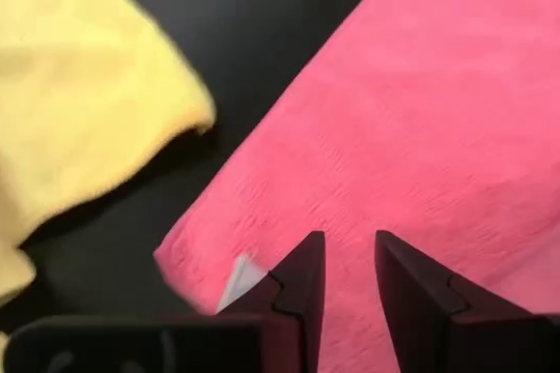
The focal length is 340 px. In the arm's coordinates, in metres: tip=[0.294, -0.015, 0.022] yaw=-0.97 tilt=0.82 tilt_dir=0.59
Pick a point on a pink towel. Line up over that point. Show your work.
Pink towel: at (454, 135)
Spot straight below the gripper: (347, 267)
Error right in the picture ≈ 0.052 m
Error up in the picture ≈ 0.059 m
Picture right, in the arm's axes = (cos(yaw), sin(yaw)) = (cos(-0.97), sin(-0.97)) = (0.565, -0.825)
Picture up, in the arm's axes = (-sin(yaw), cos(yaw)) = (0.825, 0.565)
Move = error right × picture right + error up × picture up = 0.052 × (0.565, -0.825) + 0.059 × (0.825, 0.565) = (0.078, -0.010) m
Target = tip + move = (0.294, -0.015) + (0.078, -0.010) = (0.372, -0.025) m
Length of the move = √(0.078² + (-0.010)²) = 0.079 m
Already lined up (within 0.02 m)? 0.079 ≥ 0.02, so no
